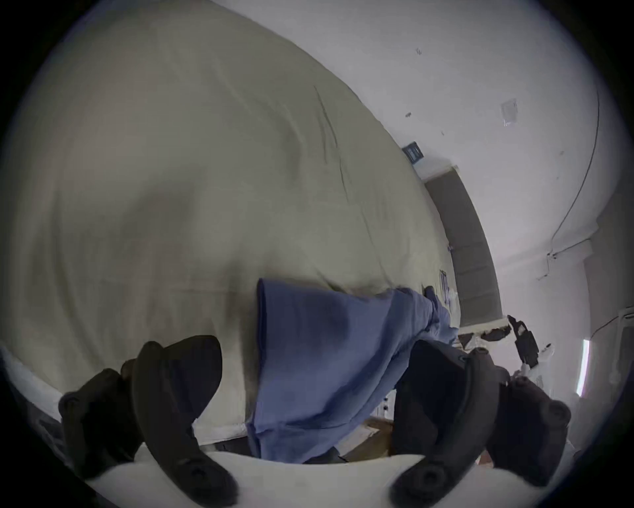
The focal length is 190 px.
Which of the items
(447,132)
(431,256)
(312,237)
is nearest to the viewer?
(312,237)

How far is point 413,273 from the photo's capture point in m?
0.412

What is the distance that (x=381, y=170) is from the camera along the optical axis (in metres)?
0.457

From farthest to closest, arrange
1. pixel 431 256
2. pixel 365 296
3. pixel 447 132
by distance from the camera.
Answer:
pixel 447 132, pixel 431 256, pixel 365 296

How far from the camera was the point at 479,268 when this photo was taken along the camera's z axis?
843 mm

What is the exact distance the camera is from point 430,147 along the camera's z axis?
1061mm

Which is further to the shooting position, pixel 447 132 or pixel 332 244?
pixel 447 132

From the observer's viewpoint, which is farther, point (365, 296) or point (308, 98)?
point (308, 98)

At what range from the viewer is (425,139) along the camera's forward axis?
100.6 cm

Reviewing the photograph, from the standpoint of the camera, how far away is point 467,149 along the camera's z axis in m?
0.992

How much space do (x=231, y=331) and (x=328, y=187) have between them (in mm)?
204

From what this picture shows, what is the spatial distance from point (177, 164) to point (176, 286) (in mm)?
93

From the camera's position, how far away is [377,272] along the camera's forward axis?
27.5 cm

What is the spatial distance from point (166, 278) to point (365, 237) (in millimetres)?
249

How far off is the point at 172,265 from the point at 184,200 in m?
0.048

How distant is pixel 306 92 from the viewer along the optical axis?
0.976ft

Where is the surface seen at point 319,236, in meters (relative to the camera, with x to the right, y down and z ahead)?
(0.002, -0.020, 0.201)

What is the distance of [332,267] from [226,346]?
132mm

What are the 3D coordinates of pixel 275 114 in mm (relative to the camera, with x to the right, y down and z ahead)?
(-57, -188, 203)

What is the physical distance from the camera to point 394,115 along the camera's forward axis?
2.901ft

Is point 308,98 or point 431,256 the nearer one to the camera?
point 308,98

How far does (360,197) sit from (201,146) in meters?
0.246

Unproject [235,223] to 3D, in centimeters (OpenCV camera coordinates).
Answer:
(-6.3, -2.4, 13.6)
